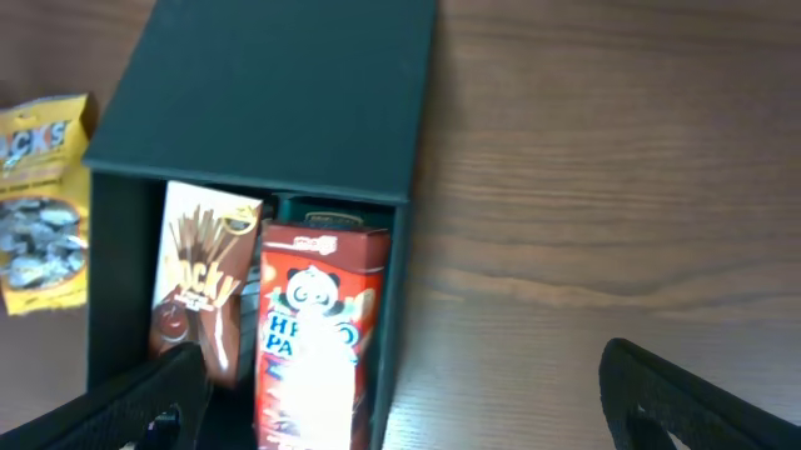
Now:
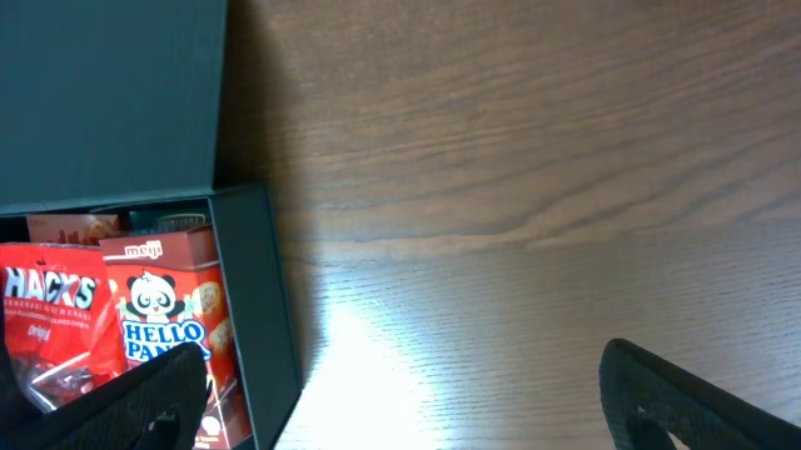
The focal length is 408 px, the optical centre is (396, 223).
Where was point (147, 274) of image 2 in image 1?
[312, 268]
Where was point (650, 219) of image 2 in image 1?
[780, 313]
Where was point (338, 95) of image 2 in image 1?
[503, 132]
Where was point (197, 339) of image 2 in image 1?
[348, 343]
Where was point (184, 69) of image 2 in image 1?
[384, 77]
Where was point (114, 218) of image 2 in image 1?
[258, 203]
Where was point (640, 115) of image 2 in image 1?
[791, 212]
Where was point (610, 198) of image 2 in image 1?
[744, 284]
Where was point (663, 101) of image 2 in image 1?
out of view
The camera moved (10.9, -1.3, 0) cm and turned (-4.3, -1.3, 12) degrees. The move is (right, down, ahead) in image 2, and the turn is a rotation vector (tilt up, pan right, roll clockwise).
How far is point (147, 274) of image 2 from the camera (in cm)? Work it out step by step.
Match in image 1: (312, 268)
Lens distortion: small
Corrected for the turn = (312, 268) rotated by (4.3, 1.3, -12) degrees = (330, 253)
Parallax in x = 330 - 147 = 183 px
Pixels from centre = 330 - 396 = -66 px
Depth = (focal length * move right - pixels from centre * move ahead) / parallax = (408 * 10.9 - (-66) * 0) / 183 = (4447.2 - 0) / 183 = 4447.2 / 183 = 24.3 cm
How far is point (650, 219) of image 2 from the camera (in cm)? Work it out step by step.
Match in image 1: (780, 313)
Lens distortion: small
Corrected for the turn = (780, 313) rotated by (4.3, 1.3, -12) degrees = (803, 200)
Parallax in x = 803 - 650 = 153 px
Pixels from centre = 803 - 396 = 407 px
Depth = (focal length * move right - pixels from centre * move ahead) / parallax = (408 * 10.9 - 407 * 0) / 153 = (4447.2 - 0) / 153 = 4447.2 / 153 = 29.1 cm
